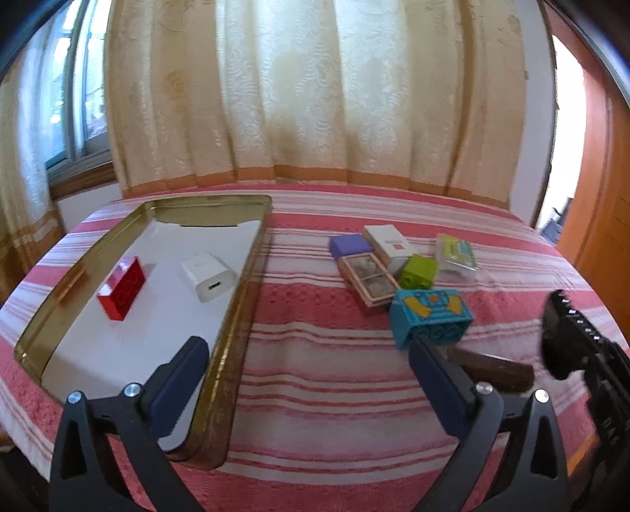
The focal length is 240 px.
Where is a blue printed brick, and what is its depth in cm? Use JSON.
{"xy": [431, 315], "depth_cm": 16.4}
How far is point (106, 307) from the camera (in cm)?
16.3
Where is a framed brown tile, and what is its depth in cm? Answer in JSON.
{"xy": [368, 279], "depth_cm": 22.1}
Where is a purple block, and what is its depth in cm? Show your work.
Position in the image: (350, 244)
Endpoints: (329, 249), (366, 240)
Size in pixels = sqrt((366 - 329)^2 + (249 - 240)^2) = 38 px
Physical size ≈ 4.5 cm
Depth = focal length * physical size / size in pixels = 240 * 4.5 / 38 = 28.4 cm
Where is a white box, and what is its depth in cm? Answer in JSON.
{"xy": [389, 244], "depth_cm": 25.7}
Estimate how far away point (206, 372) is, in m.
0.103
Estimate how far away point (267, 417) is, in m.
0.129
